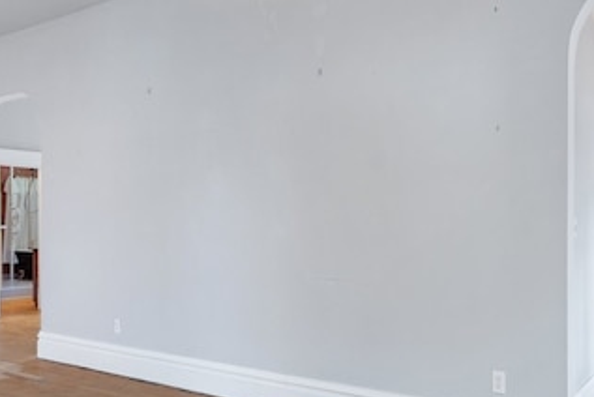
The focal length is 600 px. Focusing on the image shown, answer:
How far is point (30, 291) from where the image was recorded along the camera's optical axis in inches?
429

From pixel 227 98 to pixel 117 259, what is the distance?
1738mm

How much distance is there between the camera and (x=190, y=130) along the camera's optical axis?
4.66 metres

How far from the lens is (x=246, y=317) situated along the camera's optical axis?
13.9 feet

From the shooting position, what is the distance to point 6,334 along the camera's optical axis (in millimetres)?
7133

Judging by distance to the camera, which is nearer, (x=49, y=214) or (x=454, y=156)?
(x=454, y=156)

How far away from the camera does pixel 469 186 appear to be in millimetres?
3217

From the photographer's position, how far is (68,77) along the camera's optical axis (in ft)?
18.5

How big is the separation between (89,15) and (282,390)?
363cm

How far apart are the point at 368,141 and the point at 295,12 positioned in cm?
108

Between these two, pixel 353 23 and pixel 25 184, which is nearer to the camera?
pixel 353 23

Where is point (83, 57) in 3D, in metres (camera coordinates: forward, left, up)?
(5.52, 1.82, 1.22)

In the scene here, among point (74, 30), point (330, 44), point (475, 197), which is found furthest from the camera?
point (74, 30)

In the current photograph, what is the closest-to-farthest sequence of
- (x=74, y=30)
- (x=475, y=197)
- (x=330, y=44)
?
(x=475, y=197), (x=330, y=44), (x=74, y=30)

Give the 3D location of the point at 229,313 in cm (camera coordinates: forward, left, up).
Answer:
(433, 46, -83)

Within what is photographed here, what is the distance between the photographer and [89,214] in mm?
5398

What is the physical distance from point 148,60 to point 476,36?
9.13 ft

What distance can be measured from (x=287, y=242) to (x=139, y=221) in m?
1.54

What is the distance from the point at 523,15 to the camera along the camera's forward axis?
10.0 feet

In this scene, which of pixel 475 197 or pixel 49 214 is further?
pixel 49 214

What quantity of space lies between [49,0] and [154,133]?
150 centimetres

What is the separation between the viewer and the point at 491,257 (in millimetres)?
3127

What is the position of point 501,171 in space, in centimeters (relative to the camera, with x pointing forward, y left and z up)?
(311, -110, 15)
